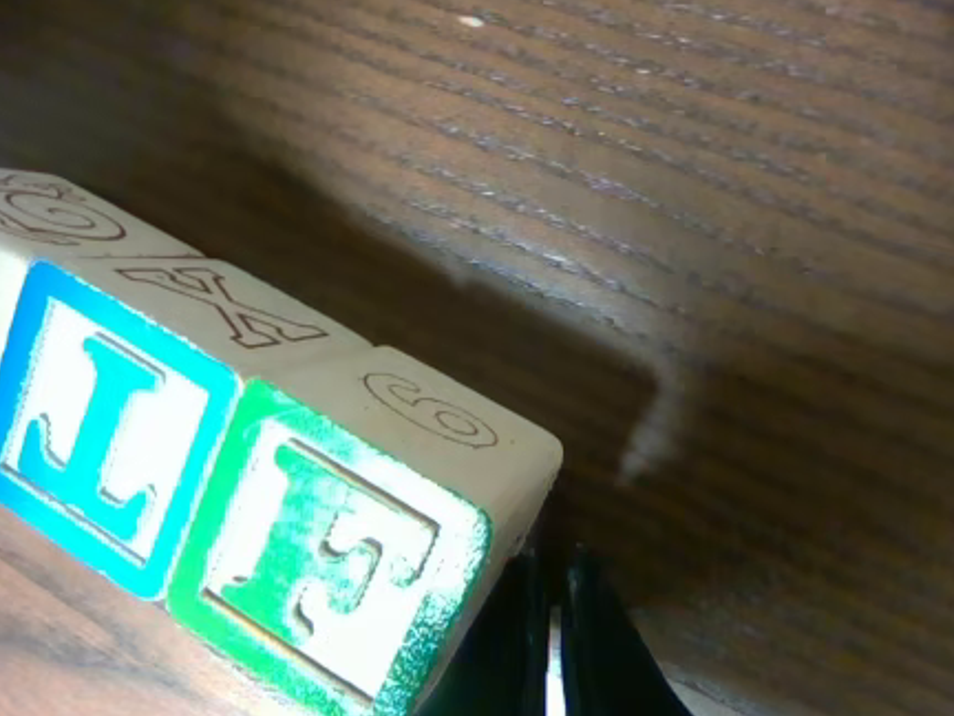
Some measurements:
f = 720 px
1. Teleop here, how wide is the green block at (334, 553) so I can set the jaws? Answer in inches. A rough figure will do.
1
2. I'd like the distance from the camera to the green block at (334, 553). Answer in inches. A rough figure will do.
3
